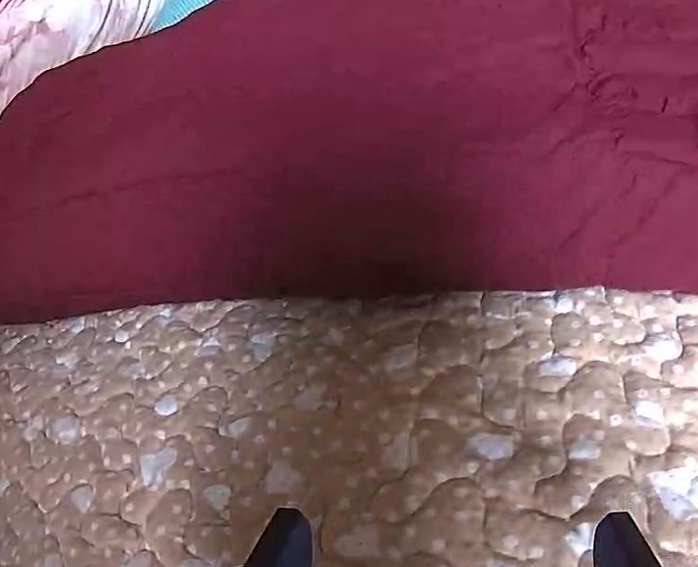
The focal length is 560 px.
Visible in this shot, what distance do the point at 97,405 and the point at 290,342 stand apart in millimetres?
92

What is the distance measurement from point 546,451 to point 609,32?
0.22 m

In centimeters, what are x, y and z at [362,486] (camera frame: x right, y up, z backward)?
(0.3, -6.0, -16.0)

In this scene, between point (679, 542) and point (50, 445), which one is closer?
point (679, 542)

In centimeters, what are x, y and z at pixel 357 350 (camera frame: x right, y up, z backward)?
(0.3, -2.4, -20.5)

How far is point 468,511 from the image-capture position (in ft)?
0.47

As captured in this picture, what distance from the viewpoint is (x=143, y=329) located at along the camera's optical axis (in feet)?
0.84

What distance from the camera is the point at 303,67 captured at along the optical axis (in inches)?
8.54

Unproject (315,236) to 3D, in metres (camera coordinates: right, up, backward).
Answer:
(-0.012, 0.016, -0.194)

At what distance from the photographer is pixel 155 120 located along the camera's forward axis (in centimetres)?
21.7

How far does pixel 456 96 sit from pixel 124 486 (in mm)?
183

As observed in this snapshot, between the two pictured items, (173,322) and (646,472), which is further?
(173,322)

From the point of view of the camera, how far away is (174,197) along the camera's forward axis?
0.20m

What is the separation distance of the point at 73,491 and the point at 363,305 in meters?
0.14

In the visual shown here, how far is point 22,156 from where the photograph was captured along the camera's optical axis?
265mm

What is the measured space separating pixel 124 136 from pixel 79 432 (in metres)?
0.12

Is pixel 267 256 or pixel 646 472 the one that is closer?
pixel 646 472

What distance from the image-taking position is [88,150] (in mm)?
227

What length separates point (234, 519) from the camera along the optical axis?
0.533ft

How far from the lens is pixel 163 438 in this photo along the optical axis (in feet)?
0.65

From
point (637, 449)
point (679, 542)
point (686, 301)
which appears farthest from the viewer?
point (686, 301)

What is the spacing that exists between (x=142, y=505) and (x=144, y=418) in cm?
4.1

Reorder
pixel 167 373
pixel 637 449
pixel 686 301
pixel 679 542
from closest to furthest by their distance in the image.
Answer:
pixel 679 542 < pixel 637 449 < pixel 686 301 < pixel 167 373
